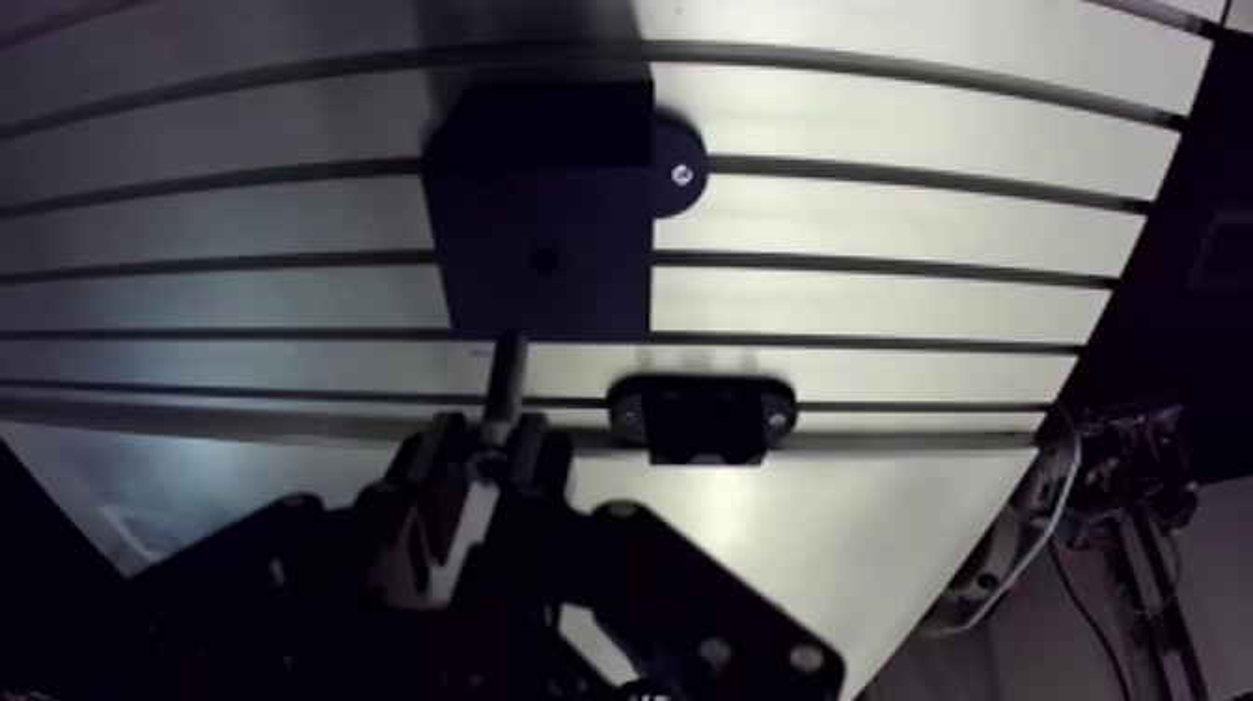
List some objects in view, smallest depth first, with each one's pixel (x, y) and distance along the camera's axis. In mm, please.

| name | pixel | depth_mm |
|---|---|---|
| black plastic bracket | [543, 200] | 223 |
| black plastic bracket | [679, 418] | 380 |

